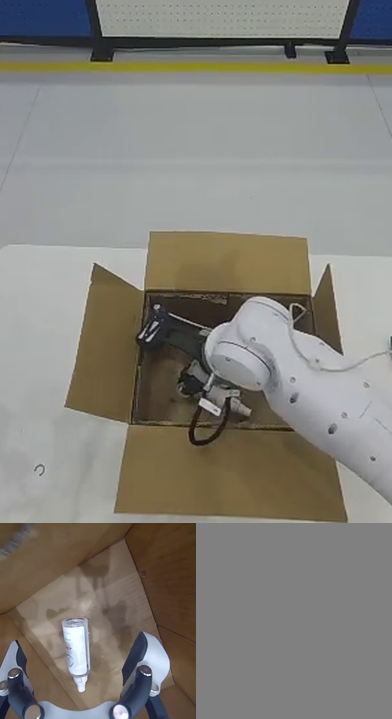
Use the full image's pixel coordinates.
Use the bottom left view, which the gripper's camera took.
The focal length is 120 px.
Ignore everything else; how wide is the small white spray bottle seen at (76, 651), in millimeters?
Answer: 37
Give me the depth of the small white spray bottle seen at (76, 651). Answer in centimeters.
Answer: 18.0
